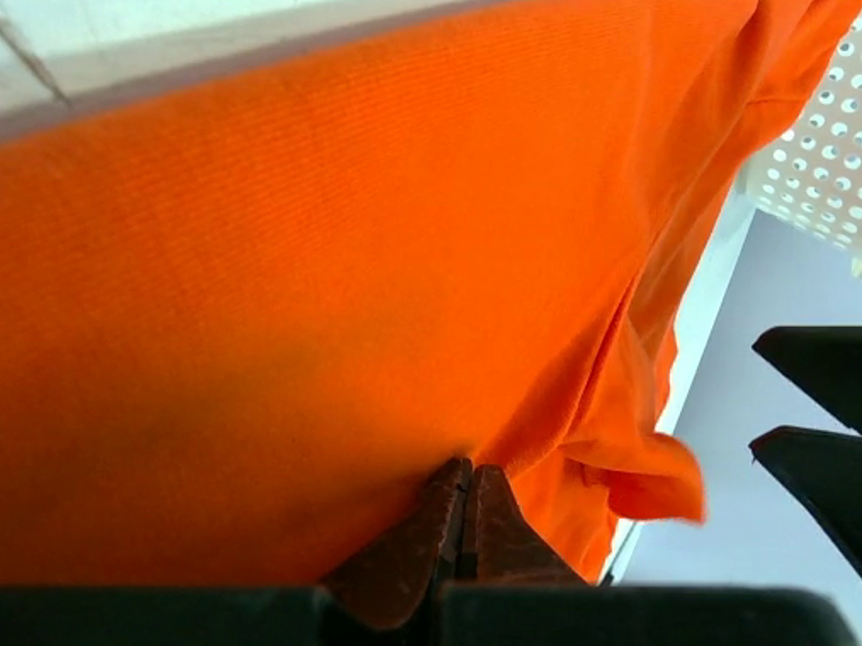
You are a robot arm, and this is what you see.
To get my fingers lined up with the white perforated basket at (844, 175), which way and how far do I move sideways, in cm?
19.0 cm to the right

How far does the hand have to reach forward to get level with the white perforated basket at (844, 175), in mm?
approx. 240 mm

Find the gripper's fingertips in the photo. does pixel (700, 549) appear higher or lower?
lower

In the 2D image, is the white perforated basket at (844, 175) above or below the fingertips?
above

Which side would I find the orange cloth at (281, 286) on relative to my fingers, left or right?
left

